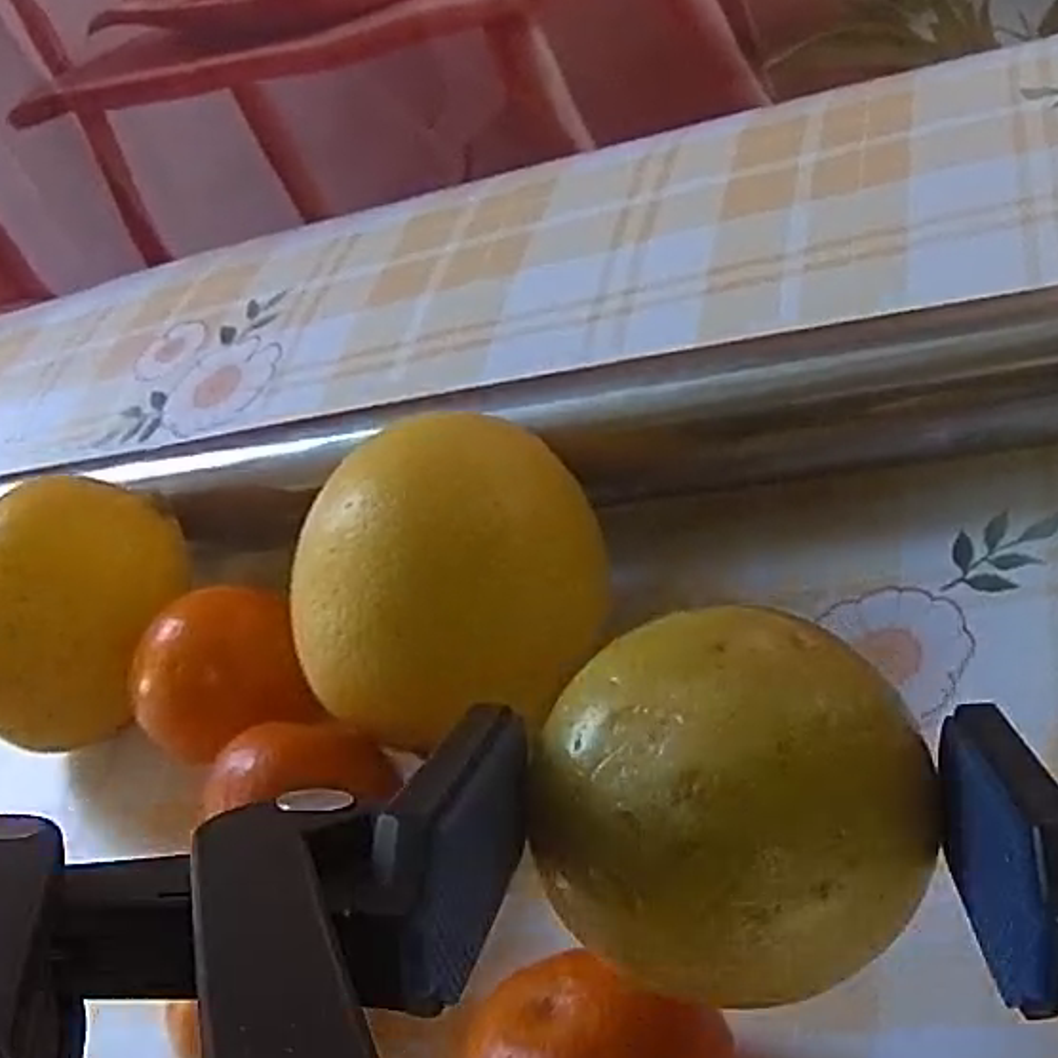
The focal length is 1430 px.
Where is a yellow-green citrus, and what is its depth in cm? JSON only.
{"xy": [731, 809], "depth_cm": 12.5}
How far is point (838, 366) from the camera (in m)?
0.25
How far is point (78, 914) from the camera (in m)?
0.09
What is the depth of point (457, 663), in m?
0.22
